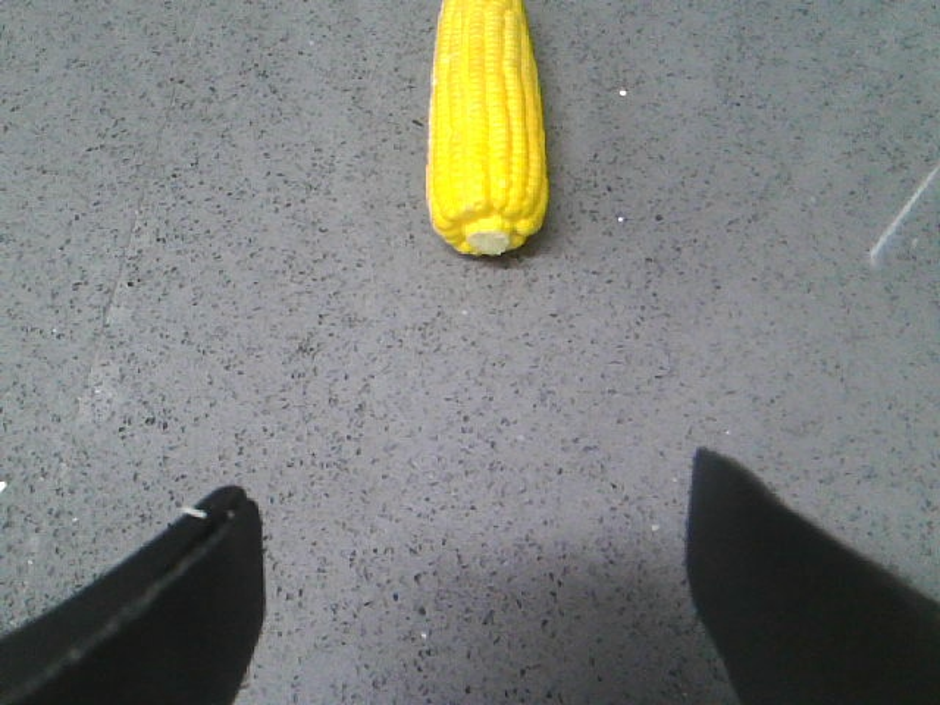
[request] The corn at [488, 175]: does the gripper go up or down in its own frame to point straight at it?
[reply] It's up.
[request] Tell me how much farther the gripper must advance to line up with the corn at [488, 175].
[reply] I'd say 0.199 m.
